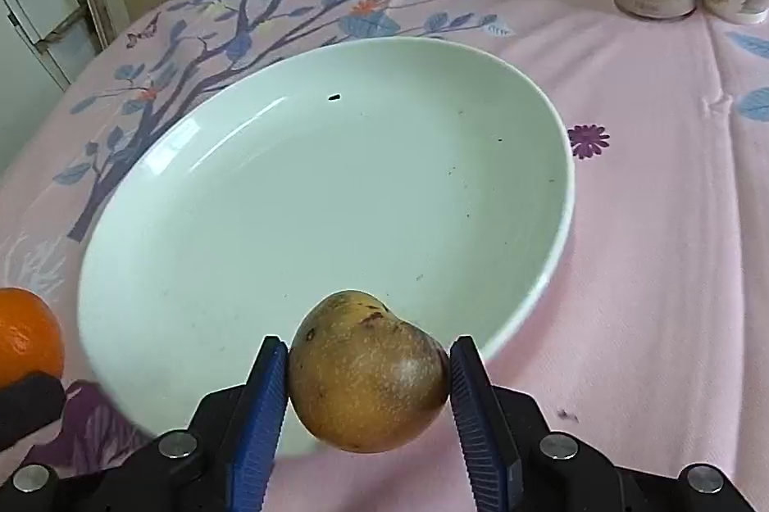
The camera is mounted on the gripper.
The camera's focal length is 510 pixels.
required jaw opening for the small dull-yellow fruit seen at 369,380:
1.5 inches
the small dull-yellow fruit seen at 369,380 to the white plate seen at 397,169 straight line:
6.7 inches
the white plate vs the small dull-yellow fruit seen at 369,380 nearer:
the small dull-yellow fruit
